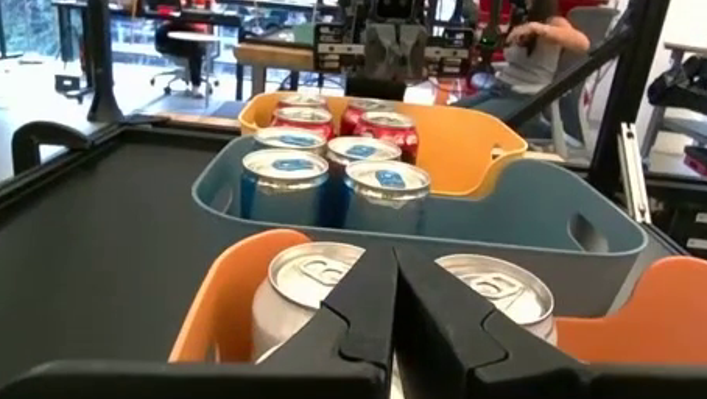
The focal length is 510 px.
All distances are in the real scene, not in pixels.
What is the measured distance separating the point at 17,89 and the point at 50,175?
10.747ft

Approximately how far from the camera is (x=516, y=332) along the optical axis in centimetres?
6.8

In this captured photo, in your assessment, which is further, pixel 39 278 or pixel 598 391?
pixel 39 278

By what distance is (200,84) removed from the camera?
342.4cm

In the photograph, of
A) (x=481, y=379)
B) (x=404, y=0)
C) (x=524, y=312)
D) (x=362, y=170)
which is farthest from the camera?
(x=404, y=0)

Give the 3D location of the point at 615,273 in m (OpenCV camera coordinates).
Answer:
(0.150, 0.042, 0.292)

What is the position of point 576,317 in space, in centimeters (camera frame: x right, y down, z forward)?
(13.4, 7.1, 30.7)

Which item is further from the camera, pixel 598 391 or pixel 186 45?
pixel 186 45

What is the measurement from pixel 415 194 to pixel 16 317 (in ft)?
0.897

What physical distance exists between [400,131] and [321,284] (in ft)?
0.952

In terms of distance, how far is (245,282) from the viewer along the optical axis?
0.216 meters

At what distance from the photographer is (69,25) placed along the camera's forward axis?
340.1cm

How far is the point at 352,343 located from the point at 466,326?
1.6cm

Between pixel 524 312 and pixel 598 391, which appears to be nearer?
pixel 598 391

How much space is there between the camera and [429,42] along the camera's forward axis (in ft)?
1.859

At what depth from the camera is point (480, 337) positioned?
67 millimetres

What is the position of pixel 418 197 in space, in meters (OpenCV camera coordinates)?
(0.041, -0.002, 0.327)

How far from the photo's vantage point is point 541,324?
188 millimetres

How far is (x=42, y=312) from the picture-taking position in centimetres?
33.3

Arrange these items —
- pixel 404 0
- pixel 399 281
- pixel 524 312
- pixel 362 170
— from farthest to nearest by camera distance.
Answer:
1. pixel 404 0
2. pixel 362 170
3. pixel 524 312
4. pixel 399 281

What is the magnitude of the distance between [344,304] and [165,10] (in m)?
3.680

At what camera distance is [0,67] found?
11.487ft

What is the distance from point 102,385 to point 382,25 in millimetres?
526
